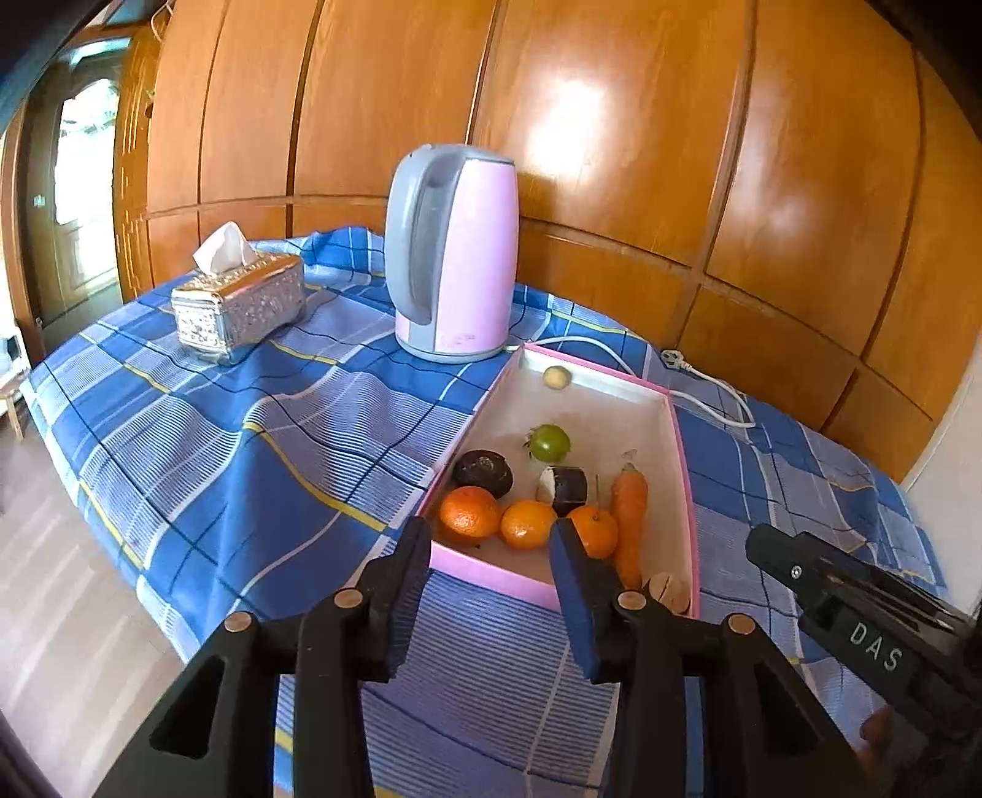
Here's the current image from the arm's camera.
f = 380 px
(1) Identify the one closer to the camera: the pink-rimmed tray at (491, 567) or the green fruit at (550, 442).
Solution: the pink-rimmed tray
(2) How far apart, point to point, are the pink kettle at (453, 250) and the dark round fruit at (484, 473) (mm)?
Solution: 226 millimetres
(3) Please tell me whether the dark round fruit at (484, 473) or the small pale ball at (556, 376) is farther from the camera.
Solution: the small pale ball
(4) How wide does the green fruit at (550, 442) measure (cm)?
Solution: 3.6 centimetres
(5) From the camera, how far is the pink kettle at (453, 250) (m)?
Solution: 0.346 metres
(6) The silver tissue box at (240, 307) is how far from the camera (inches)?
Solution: 13.9 inches
